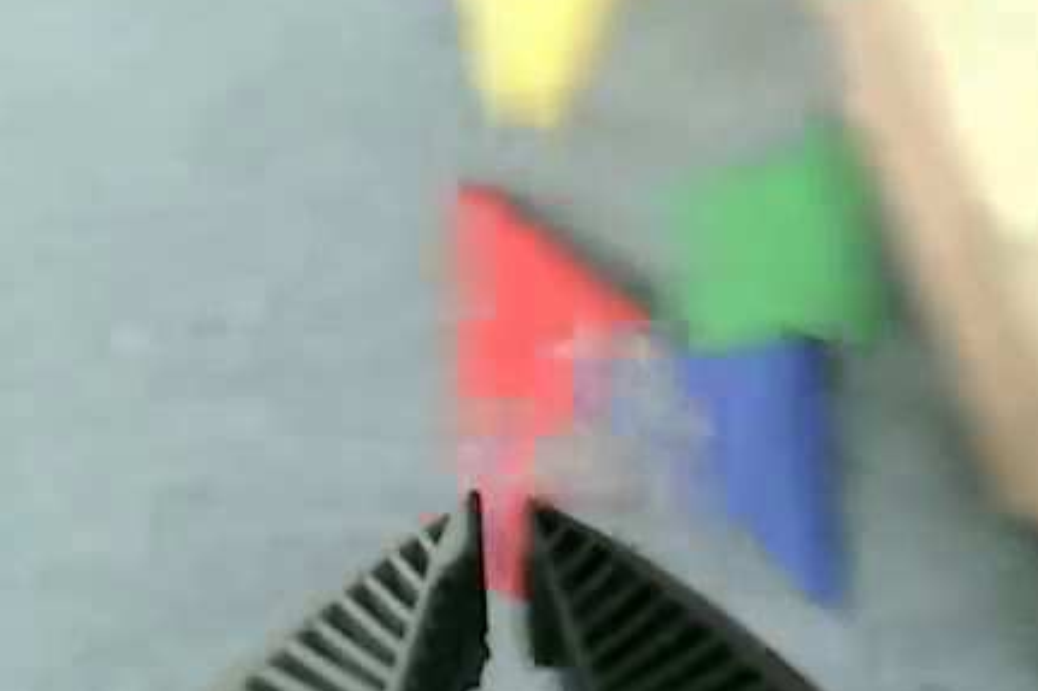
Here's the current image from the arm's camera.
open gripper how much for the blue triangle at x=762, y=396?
roughly 2.2 cm

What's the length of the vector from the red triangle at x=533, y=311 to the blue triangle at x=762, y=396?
I get 5.7 cm.

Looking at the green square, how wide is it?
I'd estimate 3.9 cm.

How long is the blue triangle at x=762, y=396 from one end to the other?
3.9 cm or so.

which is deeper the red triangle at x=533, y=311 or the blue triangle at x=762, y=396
The red triangle is the more distant one.

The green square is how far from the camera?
Estimated at 20.1 cm.

